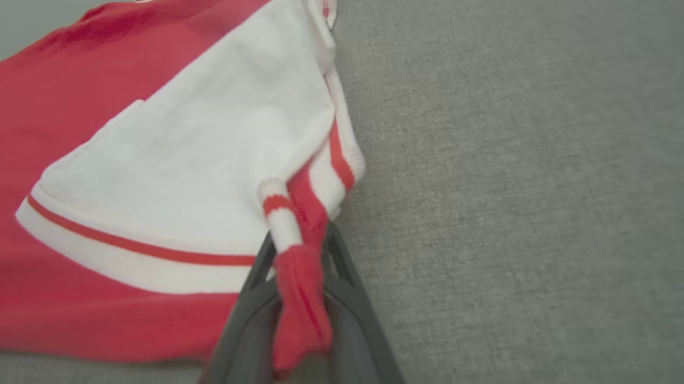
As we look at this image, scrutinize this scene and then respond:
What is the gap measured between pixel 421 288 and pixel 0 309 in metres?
0.148

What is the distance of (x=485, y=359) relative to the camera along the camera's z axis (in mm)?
90

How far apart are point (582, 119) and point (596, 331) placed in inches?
2.70

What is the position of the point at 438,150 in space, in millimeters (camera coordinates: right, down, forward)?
(32, -14, 127)

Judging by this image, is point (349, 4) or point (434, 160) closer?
point (434, 160)

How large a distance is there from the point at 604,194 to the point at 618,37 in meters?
0.075

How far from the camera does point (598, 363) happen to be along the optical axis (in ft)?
0.282

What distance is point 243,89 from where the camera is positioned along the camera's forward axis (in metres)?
0.131

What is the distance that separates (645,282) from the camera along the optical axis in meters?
0.094

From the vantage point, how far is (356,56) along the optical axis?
167mm

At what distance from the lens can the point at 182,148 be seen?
0.129 m

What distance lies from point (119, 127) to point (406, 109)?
0.110m

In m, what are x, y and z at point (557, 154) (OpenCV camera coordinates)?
(0.066, -0.011, 0.119)

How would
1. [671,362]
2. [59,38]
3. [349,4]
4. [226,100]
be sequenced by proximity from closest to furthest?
[671,362] → [226,100] → [349,4] → [59,38]

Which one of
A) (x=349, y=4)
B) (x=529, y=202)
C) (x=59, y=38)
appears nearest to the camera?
(x=529, y=202)

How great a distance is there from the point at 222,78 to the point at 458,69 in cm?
9.2

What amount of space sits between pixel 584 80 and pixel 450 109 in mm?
46

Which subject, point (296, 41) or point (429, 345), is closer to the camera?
point (429, 345)

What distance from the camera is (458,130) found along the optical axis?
0.130m

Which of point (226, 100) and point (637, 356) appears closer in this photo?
point (637, 356)

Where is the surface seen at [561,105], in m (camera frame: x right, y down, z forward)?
(0.073, -0.029, 0.129)

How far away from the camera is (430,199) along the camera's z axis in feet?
0.383

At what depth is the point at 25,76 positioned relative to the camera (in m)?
0.208
